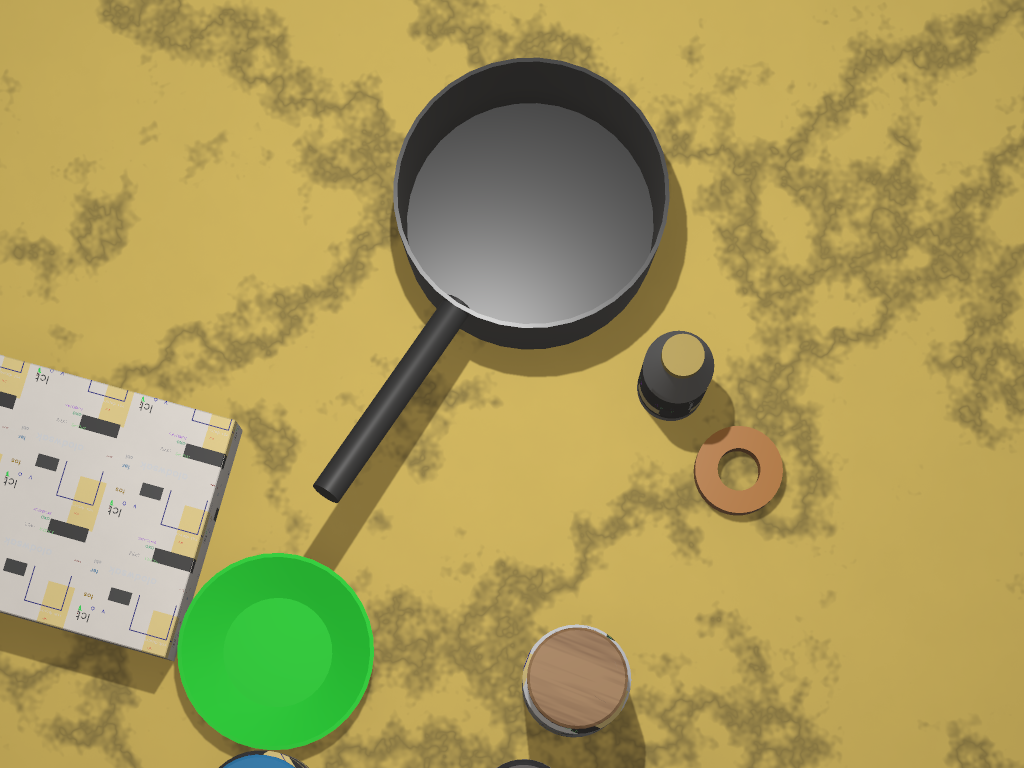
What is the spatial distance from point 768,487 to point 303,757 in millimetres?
400

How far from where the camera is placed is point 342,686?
2083mm

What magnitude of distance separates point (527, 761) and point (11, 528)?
1.367 feet

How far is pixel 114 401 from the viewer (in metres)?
2.07

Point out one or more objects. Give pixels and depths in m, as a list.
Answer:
- pot [517, 221]: 2.144 m
- bottle [675, 375]: 1.974 m

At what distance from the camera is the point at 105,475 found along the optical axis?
2.06m

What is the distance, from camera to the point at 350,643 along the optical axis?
82.20 inches

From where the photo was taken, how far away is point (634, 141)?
6.927ft

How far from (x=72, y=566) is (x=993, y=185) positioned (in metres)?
0.75

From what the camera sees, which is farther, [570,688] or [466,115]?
[466,115]

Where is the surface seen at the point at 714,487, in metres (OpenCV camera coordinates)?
(0.151, 0.077, 2.099)

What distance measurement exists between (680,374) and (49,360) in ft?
1.63

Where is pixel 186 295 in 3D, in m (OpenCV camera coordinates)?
(-0.247, -0.067, 2.139)

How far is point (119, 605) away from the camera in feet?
6.71

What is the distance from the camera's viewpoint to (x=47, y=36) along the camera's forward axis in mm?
2169

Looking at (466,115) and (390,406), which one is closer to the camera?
(390,406)

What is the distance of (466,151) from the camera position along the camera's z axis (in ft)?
7.06
